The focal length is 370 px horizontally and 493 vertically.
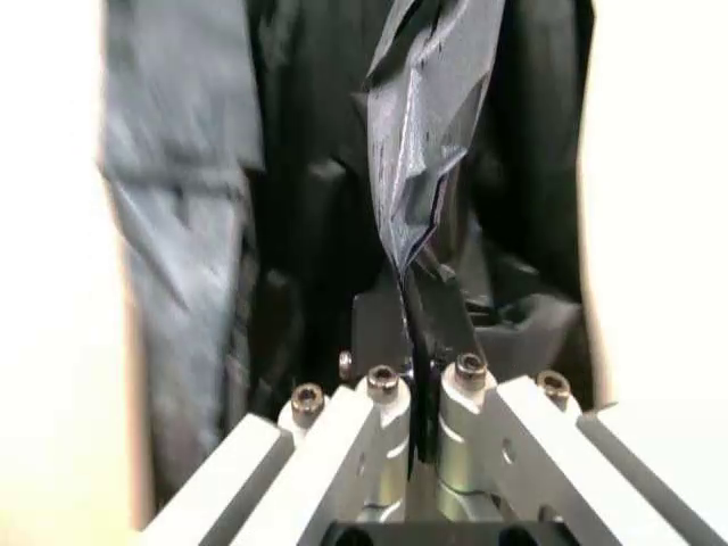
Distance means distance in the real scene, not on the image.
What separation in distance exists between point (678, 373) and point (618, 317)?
6.4 cm

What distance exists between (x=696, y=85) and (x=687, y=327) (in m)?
0.14

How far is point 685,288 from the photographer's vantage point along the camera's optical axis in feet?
0.94

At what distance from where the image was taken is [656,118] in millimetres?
262

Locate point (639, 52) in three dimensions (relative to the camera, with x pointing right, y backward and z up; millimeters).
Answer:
(195, -254, 115)

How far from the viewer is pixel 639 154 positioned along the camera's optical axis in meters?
0.27

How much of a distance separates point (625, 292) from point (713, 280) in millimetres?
66

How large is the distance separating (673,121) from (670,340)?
12.8 centimetres

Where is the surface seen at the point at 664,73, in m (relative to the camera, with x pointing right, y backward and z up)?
(0.214, -0.256, 0.105)

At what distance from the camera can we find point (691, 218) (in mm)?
274

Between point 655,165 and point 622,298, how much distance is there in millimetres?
77

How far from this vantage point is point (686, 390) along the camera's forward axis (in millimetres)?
299

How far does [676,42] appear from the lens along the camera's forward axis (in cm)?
25.2

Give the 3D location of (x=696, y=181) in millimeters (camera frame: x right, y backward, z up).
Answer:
(248, -269, 51)

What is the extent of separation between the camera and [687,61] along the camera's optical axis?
0.833ft

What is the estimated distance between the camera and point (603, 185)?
0.897 feet

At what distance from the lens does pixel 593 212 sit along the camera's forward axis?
277 millimetres

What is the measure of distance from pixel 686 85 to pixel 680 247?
0.09 meters
